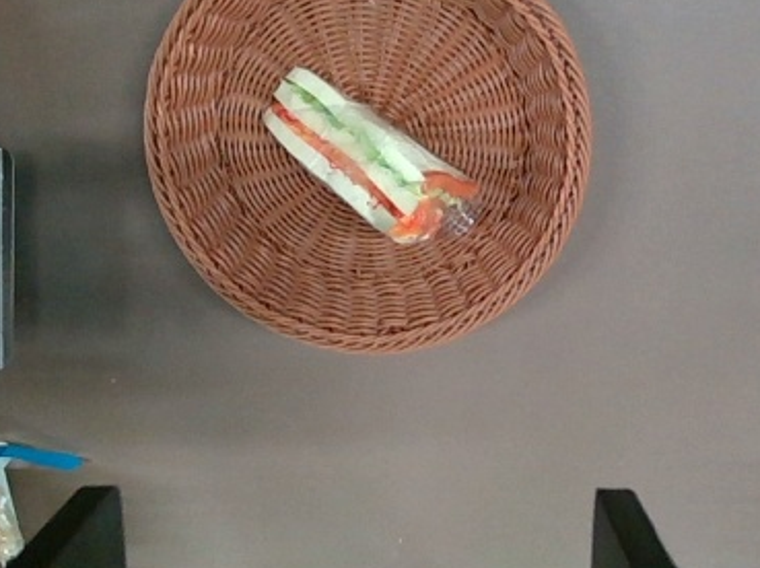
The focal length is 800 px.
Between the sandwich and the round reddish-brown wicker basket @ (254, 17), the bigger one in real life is the round reddish-brown wicker basket.
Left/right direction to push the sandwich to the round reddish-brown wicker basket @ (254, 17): left.
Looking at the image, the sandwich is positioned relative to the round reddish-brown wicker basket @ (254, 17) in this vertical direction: down.
